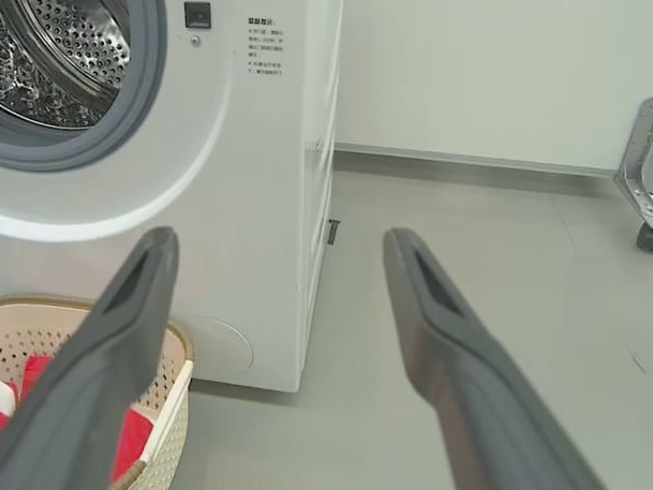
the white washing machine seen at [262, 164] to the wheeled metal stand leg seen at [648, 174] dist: 89.2 centimetres
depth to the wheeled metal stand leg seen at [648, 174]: 105.2 centimetres
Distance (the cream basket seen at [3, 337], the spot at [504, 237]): 81.6 centimetres
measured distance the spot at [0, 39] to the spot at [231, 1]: 53.9 centimetres
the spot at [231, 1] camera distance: 39.4 centimetres
